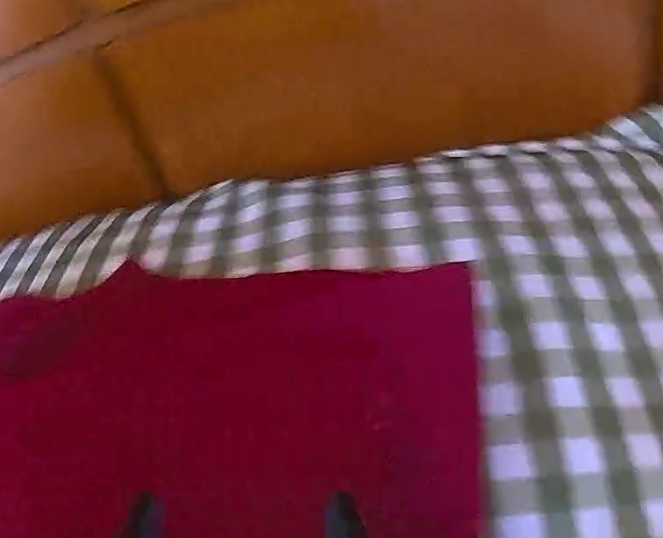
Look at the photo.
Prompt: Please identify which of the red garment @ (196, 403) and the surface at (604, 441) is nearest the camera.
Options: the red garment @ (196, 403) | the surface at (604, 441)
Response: the surface at (604, 441)

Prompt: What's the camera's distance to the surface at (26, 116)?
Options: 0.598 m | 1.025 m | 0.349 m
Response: 0.349 m

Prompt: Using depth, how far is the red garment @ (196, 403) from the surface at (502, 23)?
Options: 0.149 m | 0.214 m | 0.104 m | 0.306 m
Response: 0.306 m

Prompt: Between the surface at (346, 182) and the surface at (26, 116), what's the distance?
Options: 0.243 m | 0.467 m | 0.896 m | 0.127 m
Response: 0.243 m

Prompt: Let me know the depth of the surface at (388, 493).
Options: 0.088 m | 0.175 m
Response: 0.175 m

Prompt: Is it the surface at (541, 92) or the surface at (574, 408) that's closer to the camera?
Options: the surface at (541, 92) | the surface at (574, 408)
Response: the surface at (574, 408)

